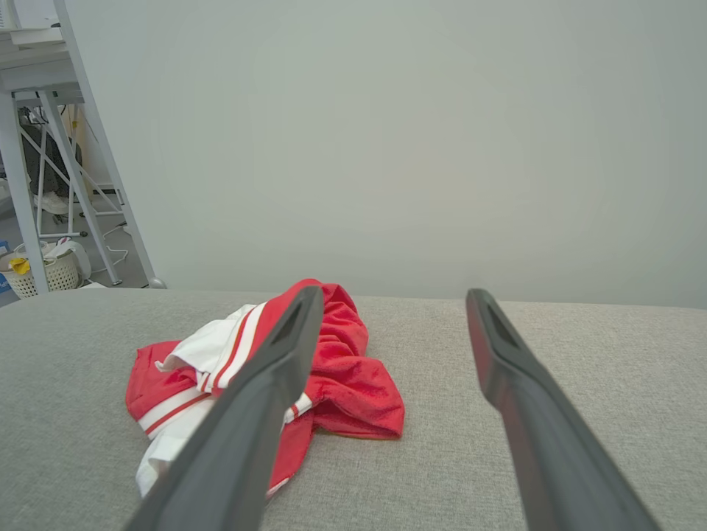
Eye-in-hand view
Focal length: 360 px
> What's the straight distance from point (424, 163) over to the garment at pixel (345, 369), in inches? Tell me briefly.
That's roughly 15.4 inches.
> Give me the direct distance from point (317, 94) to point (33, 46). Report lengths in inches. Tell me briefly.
About 27.2 inches.
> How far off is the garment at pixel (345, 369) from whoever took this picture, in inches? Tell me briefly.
It's roughly 9.9 inches from the lens.
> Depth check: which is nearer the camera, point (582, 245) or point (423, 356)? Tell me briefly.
point (423, 356)
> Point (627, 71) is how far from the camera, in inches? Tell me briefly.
I'd estimate 16.5 inches.
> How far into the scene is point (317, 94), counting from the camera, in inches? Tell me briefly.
21.8 inches from the camera.
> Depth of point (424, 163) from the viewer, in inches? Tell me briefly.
21.5 inches from the camera.
